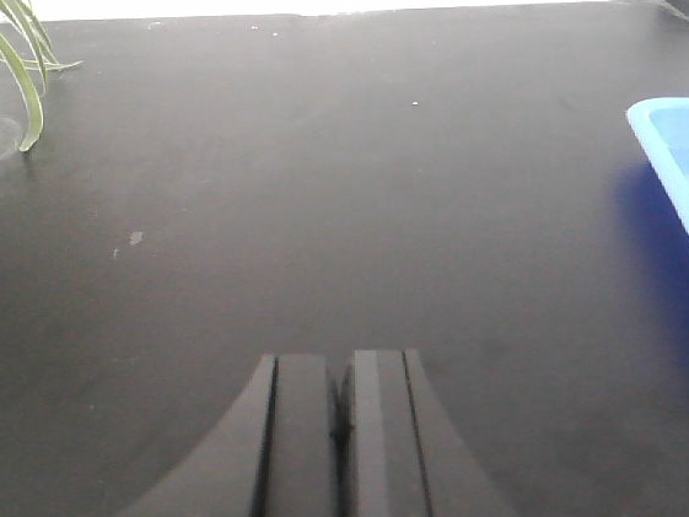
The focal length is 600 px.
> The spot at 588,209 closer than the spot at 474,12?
yes
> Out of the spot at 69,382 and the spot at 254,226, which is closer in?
the spot at 69,382
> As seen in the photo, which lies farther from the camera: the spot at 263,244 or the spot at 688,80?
the spot at 688,80
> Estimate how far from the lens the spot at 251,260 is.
14 in
